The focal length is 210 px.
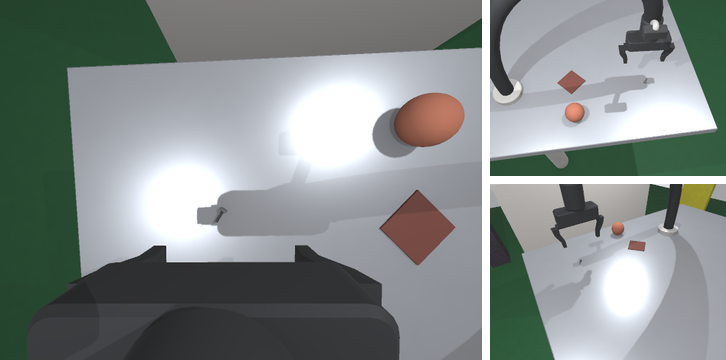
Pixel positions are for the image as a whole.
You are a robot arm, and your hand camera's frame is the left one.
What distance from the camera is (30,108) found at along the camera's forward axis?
1107mm

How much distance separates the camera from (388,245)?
26.0 cm

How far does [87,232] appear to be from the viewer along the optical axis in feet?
0.825

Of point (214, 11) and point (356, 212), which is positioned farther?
point (214, 11)

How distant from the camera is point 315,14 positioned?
62.0 cm

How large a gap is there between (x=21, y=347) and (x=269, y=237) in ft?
5.581

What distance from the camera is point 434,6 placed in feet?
2.030

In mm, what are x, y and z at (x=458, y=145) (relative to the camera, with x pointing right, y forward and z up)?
(266, 261, 43)

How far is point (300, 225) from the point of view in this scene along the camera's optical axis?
257mm

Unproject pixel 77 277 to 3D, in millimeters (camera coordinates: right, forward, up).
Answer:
(-873, 1122, -527)

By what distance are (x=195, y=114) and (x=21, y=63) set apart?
58.56 inches

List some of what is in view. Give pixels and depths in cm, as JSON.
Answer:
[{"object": "bolt", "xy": [221, 213], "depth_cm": 24.9}, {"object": "tile", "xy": [417, 227], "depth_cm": 25.8}, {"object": "ball", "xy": [429, 120], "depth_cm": 20.8}]

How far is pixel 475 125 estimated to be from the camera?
0.856ft

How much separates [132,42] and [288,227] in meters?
1.325

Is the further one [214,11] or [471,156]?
[214,11]

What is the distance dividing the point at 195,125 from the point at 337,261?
0.788ft

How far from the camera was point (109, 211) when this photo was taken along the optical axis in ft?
0.826

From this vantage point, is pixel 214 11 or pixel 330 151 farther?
pixel 214 11
